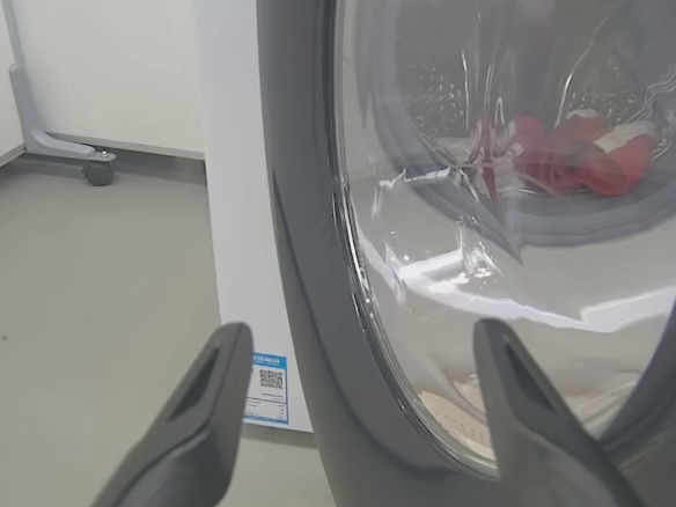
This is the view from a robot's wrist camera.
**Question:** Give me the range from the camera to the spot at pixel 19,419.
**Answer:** about 64.4cm

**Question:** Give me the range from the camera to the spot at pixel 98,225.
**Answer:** about 101.9cm

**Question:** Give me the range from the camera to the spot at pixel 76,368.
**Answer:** about 71.9cm

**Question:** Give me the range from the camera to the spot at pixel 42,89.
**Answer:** about 108.7cm

